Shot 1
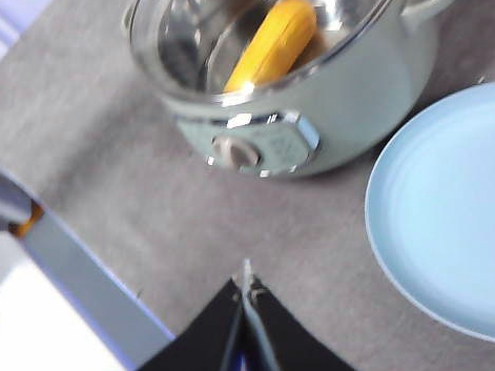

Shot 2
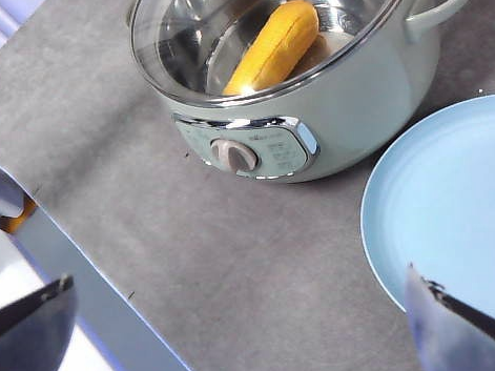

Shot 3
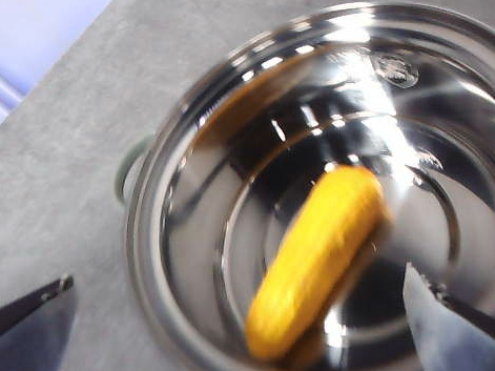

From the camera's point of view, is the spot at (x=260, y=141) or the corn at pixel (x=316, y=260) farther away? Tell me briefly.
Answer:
The spot at (x=260, y=141) is the farther one.
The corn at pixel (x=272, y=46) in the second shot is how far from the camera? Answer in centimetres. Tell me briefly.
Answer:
Somewhere near 41.1 cm.
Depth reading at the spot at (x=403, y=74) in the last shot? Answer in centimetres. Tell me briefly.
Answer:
The camera is 28.3 cm from the spot at (x=403, y=74) in the last shot.
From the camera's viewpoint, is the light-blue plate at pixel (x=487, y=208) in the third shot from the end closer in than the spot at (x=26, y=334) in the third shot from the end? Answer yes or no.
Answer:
yes
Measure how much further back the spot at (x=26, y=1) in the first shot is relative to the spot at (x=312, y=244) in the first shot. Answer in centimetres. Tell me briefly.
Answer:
Around 94.5 cm deeper.
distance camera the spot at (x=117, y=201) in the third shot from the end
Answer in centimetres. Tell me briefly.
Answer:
Depth: 53.7 cm.
